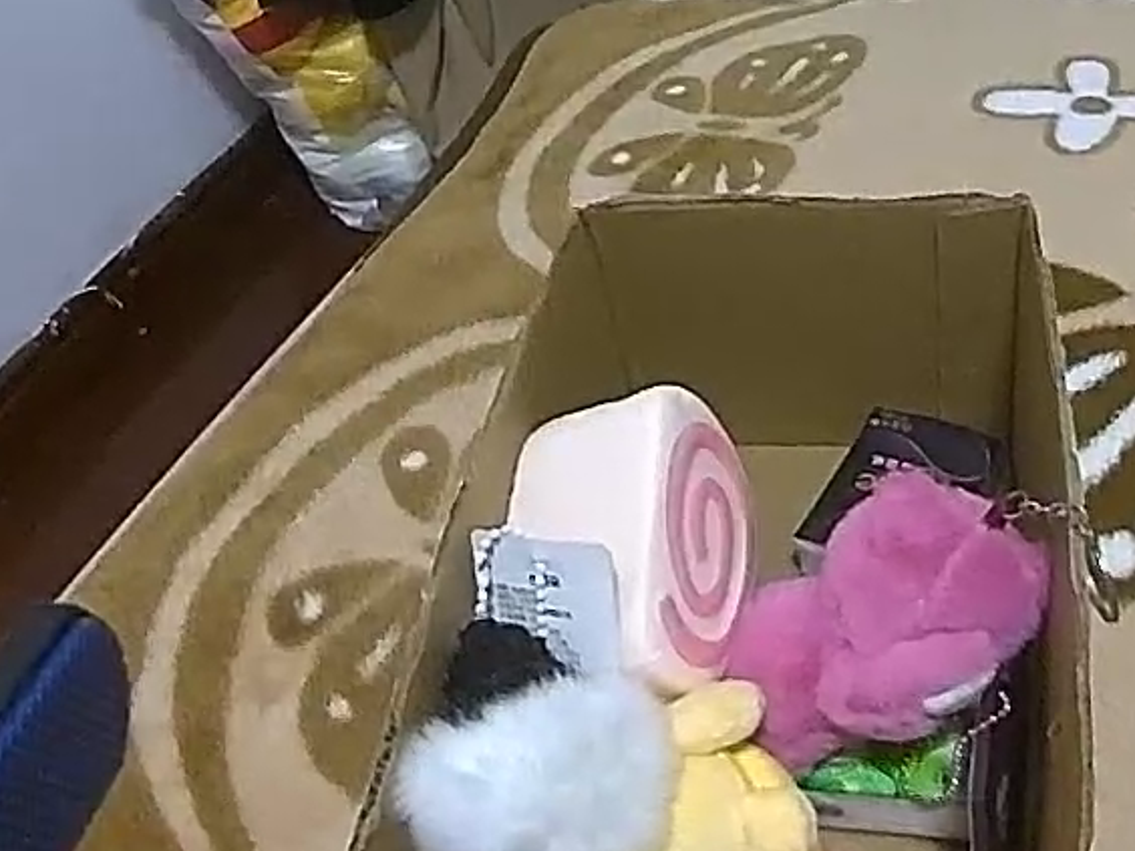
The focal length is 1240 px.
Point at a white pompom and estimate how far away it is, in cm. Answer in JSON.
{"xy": [528, 785], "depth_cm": 24.0}
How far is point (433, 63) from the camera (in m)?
1.329
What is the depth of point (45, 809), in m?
0.084
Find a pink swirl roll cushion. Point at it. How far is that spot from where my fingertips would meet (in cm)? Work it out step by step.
Where the fingertips would meet: at (650, 578), depth ~ 13.1 cm
Pink swirl roll cushion: at (649, 524), depth ~ 29.1 cm
Forward = object depth - fingertip depth = 29.1 - 13.1 = 16.0 cm
Right of the fingertips ~ -0.1 cm
Down from the fingertips ~ 2.9 cm
Distance = sqrt(forward**2 + right**2 + down**2) = sqrt(16.0**2 + (-0.1)**2 + 2.9**2) = 16.3 cm
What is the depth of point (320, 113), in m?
1.329
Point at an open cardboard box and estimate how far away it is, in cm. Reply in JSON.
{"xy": [1041, 353], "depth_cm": 32.5}
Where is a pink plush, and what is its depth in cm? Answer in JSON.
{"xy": [910, 604], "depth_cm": 27.9}
